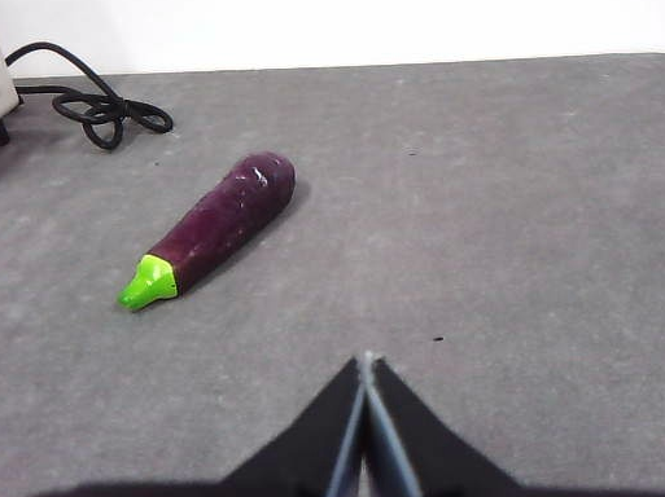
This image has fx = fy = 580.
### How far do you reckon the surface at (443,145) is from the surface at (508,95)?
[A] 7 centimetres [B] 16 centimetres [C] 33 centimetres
[B] 16 centimetres

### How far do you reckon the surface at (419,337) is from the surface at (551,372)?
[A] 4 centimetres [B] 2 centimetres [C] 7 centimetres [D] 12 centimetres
[C] 7 centimetres

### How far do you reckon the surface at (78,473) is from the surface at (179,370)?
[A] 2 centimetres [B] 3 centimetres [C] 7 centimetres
[C] 7 centimetres

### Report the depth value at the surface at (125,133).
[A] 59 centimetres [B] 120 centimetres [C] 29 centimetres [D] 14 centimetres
[A] 59 centimetres

